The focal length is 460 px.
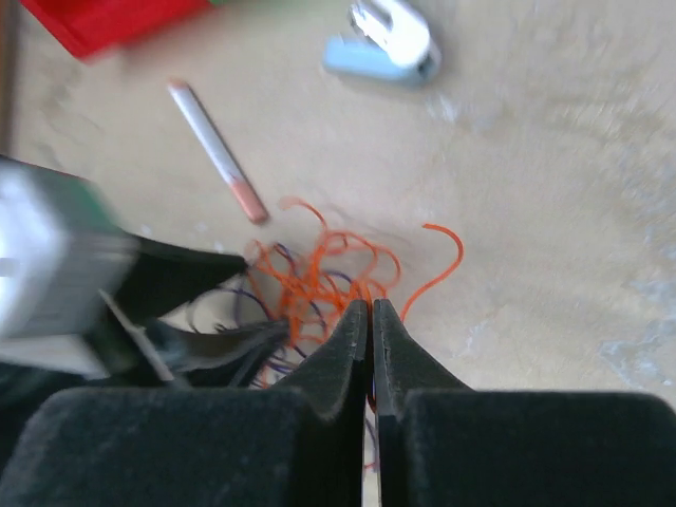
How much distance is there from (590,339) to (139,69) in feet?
1.21

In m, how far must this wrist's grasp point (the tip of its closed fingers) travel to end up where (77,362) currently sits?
0.11

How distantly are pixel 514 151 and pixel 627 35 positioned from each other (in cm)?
7.9

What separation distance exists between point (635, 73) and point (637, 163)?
4.6 centimetres

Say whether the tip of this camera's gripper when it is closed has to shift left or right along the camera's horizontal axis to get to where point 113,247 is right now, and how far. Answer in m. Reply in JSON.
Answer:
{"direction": "left", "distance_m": 0.082}

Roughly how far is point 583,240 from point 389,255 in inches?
4.36

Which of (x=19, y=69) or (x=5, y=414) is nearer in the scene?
(x=5, y=414)

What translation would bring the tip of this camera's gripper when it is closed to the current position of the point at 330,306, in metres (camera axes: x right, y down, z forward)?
(-0.015, 0.017, 0.152)

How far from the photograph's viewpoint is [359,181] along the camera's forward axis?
291 mm

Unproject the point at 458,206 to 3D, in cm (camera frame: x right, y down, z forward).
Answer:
(7.1, -2.7, 26.4)

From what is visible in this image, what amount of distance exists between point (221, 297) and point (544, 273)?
220 millimetres

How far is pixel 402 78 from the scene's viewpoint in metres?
0.26

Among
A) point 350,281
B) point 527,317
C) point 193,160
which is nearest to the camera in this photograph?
point 527,317

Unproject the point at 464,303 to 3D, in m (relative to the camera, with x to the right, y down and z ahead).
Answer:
(0.074, 0.029, 0.264)

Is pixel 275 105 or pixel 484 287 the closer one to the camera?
pixel 484 287

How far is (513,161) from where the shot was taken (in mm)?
251

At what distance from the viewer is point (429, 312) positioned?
10.75 inches

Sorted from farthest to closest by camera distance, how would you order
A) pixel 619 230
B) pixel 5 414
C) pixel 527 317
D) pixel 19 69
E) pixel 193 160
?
pixel 19 69 > pixel 193 160 > pixel 527 317 > pixel 619 230 > pixel 5 414

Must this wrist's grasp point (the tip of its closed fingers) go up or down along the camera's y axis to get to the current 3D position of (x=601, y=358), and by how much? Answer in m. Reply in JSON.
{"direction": "down", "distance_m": 0.038}

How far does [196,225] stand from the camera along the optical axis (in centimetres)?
34.7

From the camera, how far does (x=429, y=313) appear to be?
0.27 metres

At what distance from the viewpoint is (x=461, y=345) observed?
26.5 centimetres

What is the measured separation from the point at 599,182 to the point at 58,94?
1.395 feet

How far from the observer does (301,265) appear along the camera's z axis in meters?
0.31

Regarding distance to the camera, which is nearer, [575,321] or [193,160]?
[575,321]

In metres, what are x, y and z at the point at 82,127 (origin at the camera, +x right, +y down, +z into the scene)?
(-0.210, -0.104, 0.397)

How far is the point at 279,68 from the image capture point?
12.40 inches
